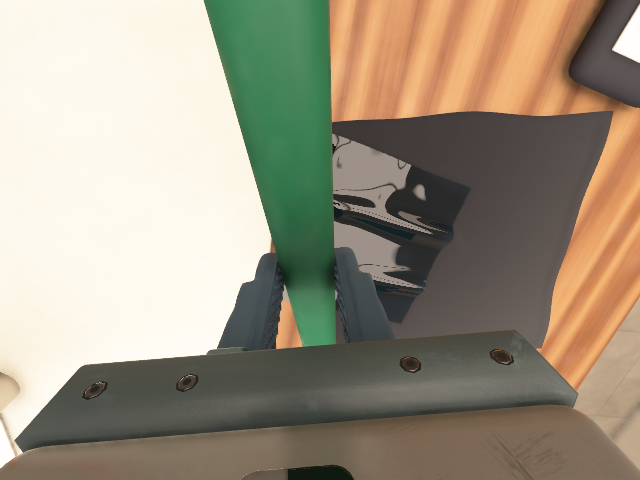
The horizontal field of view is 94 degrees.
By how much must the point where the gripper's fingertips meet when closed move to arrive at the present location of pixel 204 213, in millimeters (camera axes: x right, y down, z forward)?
(-148, -50, 236)

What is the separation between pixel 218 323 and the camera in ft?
1.54

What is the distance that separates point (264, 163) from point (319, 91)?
26mm

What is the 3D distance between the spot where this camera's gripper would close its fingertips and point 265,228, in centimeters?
25.8

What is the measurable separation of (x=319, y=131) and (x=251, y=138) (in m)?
0.02

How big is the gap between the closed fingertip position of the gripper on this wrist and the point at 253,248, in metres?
0.27

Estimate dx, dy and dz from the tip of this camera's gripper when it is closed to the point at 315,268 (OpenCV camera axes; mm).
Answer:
(4, -1, -26)

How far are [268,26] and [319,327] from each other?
0.17m

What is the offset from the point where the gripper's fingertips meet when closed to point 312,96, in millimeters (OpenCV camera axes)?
(5, -51, -88)

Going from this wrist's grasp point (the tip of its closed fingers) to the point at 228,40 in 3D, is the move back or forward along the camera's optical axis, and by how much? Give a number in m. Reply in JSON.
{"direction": "back", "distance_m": 0.098}

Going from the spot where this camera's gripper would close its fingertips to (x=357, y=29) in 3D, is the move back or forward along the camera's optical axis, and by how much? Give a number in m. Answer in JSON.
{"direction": "forward", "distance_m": 0.168}

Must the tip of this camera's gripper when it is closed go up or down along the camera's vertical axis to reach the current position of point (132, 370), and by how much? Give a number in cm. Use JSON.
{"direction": "down", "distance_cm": 1.7}

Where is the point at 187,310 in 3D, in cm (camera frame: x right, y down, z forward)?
(-20.4, 10.9, 45.9)

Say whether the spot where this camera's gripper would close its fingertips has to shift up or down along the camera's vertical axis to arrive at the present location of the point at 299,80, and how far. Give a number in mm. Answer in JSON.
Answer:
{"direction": "up", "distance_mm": 53}

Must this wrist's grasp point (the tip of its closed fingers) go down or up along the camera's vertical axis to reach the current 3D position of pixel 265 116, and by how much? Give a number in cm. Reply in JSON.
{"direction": "up", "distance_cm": 4.6}

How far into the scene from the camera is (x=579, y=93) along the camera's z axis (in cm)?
36.4

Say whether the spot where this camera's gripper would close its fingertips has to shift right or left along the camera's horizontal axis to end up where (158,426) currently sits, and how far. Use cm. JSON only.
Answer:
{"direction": "left", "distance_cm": 2.5}

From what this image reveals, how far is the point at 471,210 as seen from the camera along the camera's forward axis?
419mm

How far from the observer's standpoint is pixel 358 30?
1.089ft

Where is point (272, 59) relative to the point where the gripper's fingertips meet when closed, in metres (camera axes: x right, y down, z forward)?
(-0.004, -0.055, -0.096)
